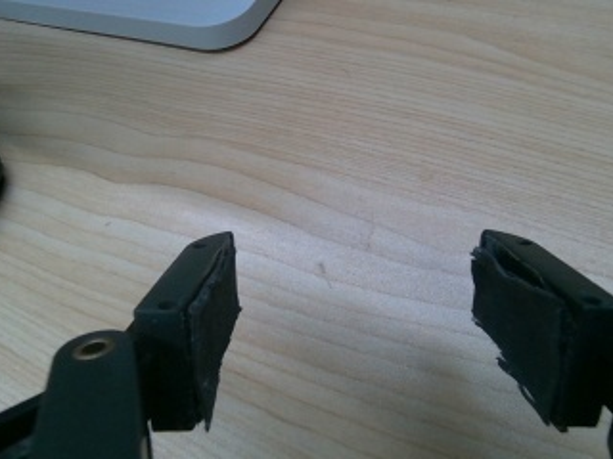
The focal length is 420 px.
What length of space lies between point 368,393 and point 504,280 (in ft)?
0.184

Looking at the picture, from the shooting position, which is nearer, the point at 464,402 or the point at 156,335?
the point at 156,335

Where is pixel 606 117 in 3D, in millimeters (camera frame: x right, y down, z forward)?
(116, -43, 156)

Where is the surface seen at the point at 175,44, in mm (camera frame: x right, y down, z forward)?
(-67, -94, 214)

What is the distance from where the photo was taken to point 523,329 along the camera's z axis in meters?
0.077

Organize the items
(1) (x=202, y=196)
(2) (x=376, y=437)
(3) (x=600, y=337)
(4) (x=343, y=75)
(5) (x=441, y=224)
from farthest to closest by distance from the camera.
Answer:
(4) (x=343, y=75)
(1) (x=202, y=196)
(5) (x=441, y=224)
(2) (x=376, y=437)
(3) (x=600, y=337)

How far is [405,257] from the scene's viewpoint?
138 millimetres

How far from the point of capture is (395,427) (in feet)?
0.370

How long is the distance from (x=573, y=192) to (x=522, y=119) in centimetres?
3.7

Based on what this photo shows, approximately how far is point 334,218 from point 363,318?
3.8cm

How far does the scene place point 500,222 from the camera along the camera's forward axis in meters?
0.140

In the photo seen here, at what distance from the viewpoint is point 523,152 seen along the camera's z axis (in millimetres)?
153

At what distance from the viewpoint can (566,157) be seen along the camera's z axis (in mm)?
149

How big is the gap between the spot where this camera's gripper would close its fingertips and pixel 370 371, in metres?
0.037

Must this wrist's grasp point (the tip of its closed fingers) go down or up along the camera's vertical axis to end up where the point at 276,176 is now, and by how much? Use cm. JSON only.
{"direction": "up", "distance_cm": 2.7}

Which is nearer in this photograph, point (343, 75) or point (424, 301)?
point (424, 301)

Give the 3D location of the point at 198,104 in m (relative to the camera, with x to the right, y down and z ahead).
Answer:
(-0.049, -0.057, 0.192)

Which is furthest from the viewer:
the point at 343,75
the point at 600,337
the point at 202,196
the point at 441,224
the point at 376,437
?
the point at 343,75

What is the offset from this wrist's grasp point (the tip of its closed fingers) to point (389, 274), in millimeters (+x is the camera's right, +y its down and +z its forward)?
(15, 8, 24)

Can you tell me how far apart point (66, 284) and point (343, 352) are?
0.337 feet

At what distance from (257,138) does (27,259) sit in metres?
0.099

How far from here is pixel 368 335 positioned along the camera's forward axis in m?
0.127

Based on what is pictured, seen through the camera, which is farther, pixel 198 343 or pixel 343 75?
pixel 343 75

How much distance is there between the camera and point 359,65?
190mm

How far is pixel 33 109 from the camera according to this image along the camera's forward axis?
0.206 m

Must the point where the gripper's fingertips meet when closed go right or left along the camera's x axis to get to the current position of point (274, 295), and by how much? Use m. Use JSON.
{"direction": "left", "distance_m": 0.023}

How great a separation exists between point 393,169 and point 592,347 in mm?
103
